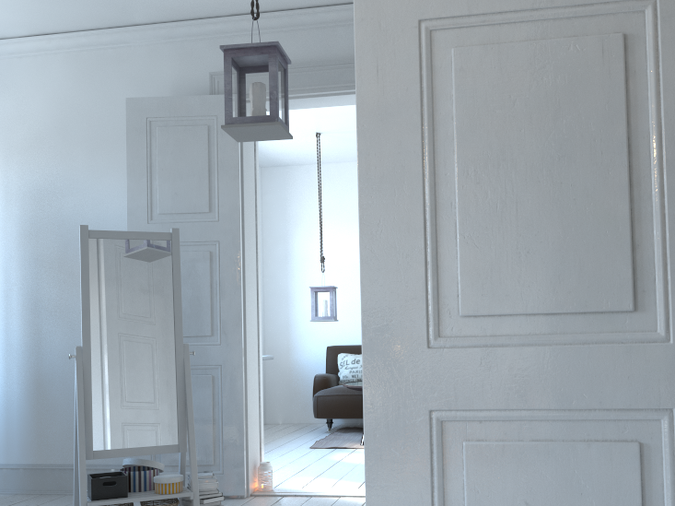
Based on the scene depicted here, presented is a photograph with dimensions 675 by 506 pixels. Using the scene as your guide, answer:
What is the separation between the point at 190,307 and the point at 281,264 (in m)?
4.21

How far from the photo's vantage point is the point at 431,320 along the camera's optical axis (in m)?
1.48

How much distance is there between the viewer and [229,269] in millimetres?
4755

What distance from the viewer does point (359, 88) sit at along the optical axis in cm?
155

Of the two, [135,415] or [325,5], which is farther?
[325,5]

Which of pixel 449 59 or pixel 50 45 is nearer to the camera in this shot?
pixel 449 59

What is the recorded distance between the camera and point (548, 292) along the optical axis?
144 cm

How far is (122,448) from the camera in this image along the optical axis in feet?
12.9

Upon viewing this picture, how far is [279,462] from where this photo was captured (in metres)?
5.99

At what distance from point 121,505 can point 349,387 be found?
3213mm

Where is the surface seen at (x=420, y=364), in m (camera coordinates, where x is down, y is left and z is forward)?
(0.20, -0.15, 1.47)

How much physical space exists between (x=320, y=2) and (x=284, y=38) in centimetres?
33

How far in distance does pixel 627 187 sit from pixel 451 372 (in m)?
0.45

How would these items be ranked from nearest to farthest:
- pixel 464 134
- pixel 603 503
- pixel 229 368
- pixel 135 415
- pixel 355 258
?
pixel 603 503 → pixel 464 134 → pixel 135 415 → pixel 229 368 → pixel 355 258

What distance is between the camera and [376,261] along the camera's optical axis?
4.95ft

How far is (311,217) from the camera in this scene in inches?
351

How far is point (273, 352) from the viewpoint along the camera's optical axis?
8868 mm

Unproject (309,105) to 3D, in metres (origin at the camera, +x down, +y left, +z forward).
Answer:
(-0.89, 0.17, 5.00)

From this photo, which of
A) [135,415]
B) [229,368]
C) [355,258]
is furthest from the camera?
[355,258]

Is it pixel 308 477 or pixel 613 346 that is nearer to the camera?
pixel 613 346

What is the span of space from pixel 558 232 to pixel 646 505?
497mm

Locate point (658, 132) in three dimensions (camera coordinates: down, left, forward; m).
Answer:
(-0.21, -0.56, 1.43)

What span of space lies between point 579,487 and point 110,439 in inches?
118
